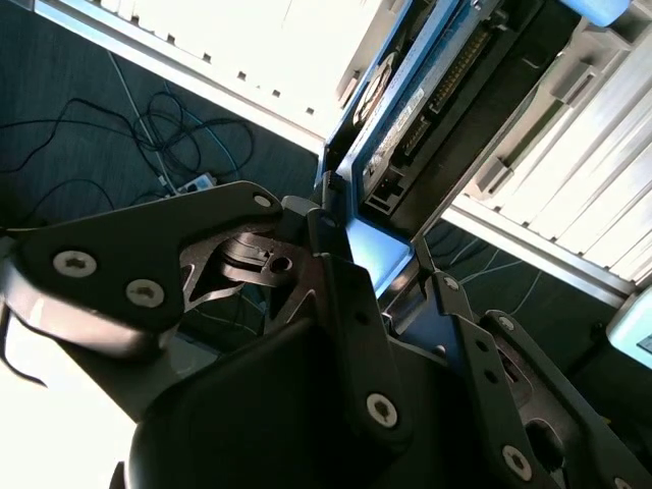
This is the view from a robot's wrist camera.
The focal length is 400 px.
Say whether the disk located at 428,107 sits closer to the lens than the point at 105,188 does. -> yep
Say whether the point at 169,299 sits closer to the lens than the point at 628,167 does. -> yep
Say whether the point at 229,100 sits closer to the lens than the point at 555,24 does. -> nope
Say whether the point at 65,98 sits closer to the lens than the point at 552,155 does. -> nope
